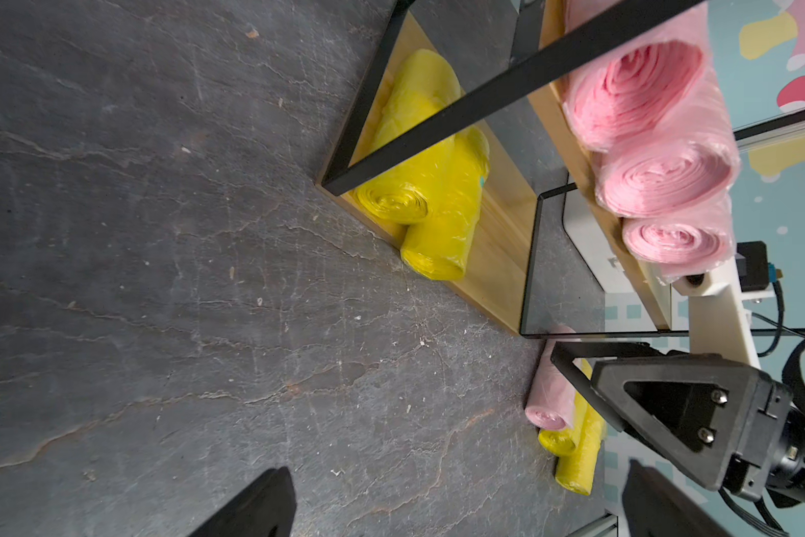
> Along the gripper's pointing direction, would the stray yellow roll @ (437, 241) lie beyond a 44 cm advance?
No
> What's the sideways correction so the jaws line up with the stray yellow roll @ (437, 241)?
Estimate: 1.3 cm to the left.
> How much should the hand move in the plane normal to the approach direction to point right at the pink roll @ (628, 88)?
You'd move 7.8 cm to the right and 9.7 cm up.
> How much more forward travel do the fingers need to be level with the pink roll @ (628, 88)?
11.2 cm from the fingertips.
